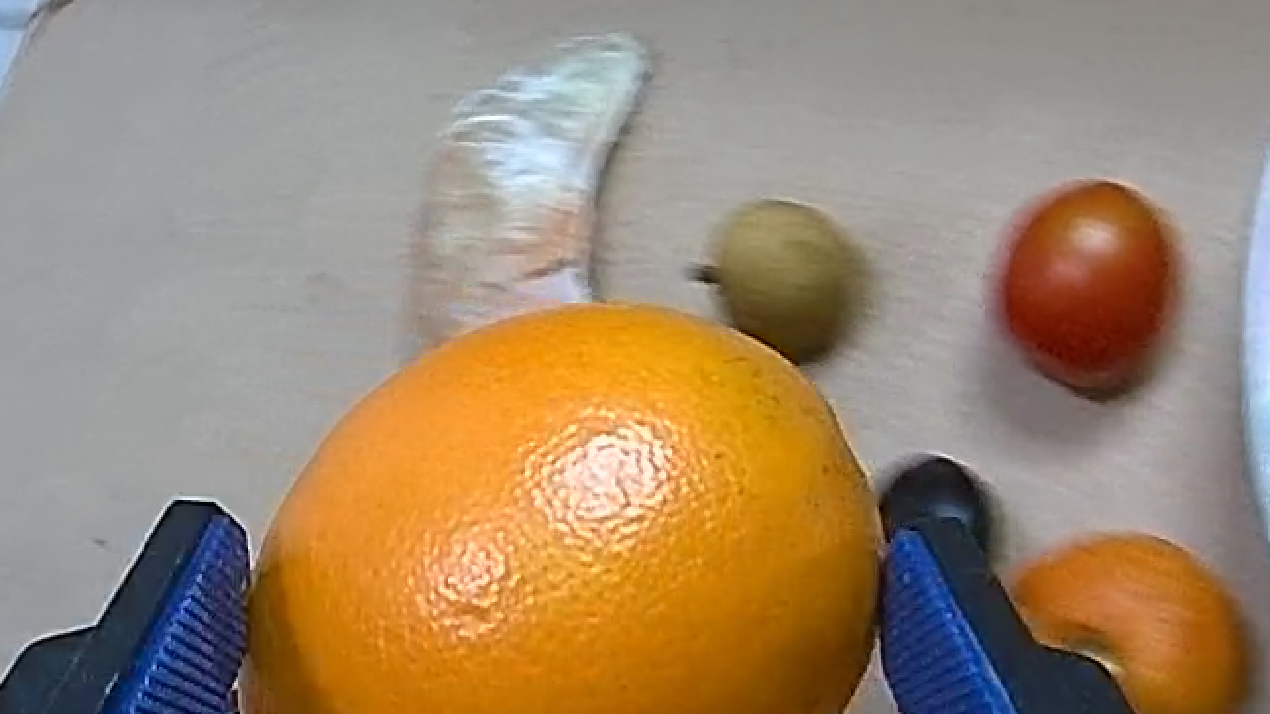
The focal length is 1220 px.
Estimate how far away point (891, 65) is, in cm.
24.0
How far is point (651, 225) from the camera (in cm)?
25.3
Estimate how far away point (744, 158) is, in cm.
24.9
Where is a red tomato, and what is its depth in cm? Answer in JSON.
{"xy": [1086, 264], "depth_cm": 17.5}
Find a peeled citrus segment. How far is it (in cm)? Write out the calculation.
Position in the image: (506, 229)
Edge pixels: (429, 167), (597, 208)
Apparent size = √((597 - 429)² + (208 - 167)²) = 173 px
Physical size ≈ 3.8 cm
Distance from the camera = focal length × physical size / apparent size = 1220 × 3.8 / 173 = 26.8 cm
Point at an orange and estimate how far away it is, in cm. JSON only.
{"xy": [561, 600], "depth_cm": 10.0}
